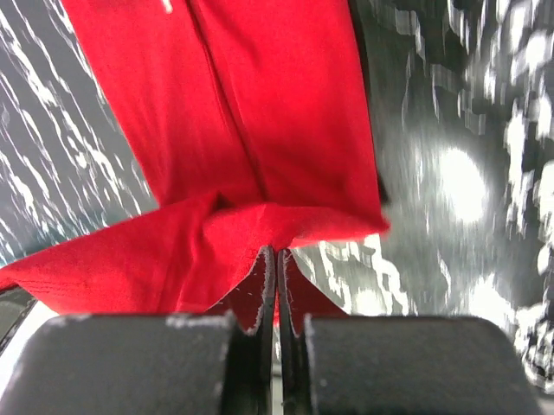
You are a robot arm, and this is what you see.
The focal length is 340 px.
Is pixel (x=268, y=49) farther from the camera than pixel (x=132, y=213), or is it the other way around? -> Pixel (x=132, y=213)
the depth at pixel (x=349, y=214)? Round it. -> Roughly 28 cm
How far into the scene is pixel (x=19, y=77), counting from the camera? Round it. -> Roughly 37 cm
Tell me how far into the scene pixel (x=380, y=82) sits, measured from the camera. Round it. -> Roughly 23 cm
Would pixel (x=103, y=35) be farther from the viewpoint than pixel (x=270, y=282)? Reply YES or NO. -> YES
